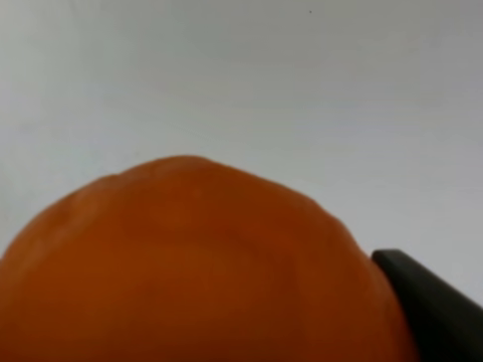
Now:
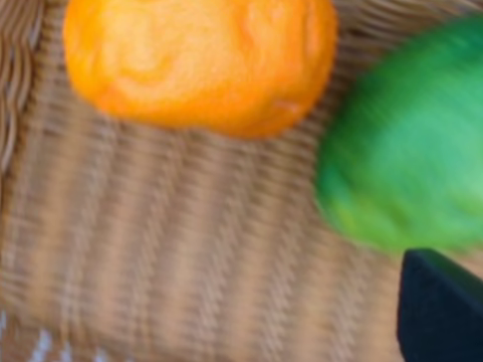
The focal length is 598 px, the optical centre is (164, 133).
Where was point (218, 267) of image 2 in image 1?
out of view
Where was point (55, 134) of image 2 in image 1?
out of view
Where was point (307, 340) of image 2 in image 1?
out of view
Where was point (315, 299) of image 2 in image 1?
out of view
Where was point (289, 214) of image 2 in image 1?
out of view
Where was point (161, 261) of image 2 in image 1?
out of view
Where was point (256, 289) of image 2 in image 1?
out of view
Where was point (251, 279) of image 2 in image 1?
out of view
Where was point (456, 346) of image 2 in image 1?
on the gripper
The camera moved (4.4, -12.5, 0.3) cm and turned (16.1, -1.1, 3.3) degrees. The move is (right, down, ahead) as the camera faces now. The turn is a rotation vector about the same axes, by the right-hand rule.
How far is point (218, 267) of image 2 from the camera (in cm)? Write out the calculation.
In image 1: out of view, so can't triangulate
Estimated depth ≈ 23.4 cm
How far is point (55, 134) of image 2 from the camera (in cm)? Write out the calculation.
In image 1: out of view, so can't triangulate
Estimated depth ≈ 23.9 cm
